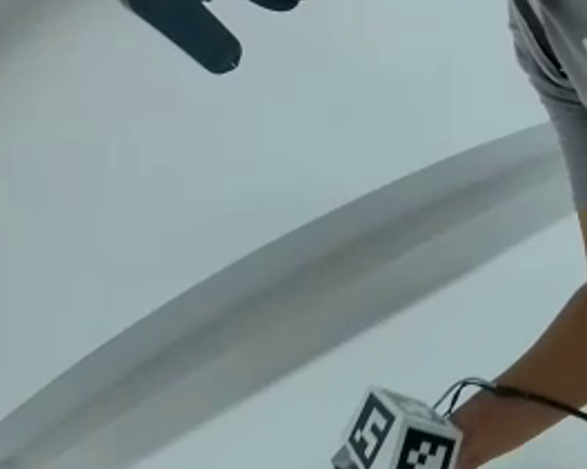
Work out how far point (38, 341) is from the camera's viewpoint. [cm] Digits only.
44.0
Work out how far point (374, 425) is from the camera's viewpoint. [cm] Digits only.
23.1
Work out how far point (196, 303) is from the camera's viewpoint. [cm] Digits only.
48.1
